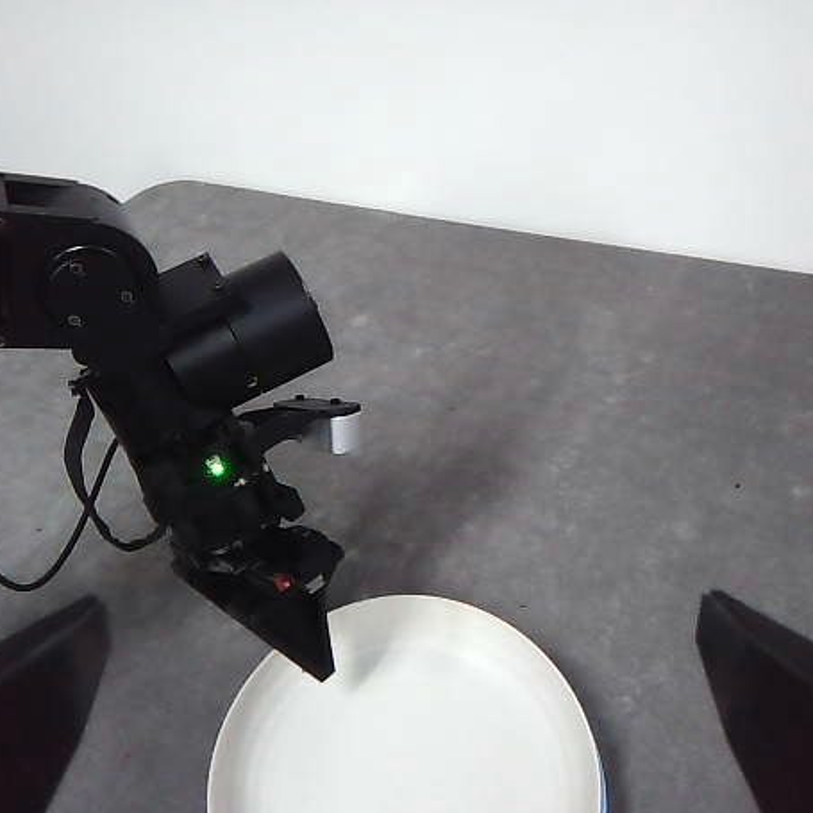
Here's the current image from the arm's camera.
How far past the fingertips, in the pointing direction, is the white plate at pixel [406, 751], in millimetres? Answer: 251
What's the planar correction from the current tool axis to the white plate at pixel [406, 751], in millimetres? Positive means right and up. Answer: (2, -261)
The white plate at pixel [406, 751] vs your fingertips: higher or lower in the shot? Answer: lower
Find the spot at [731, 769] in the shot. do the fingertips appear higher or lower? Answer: higher
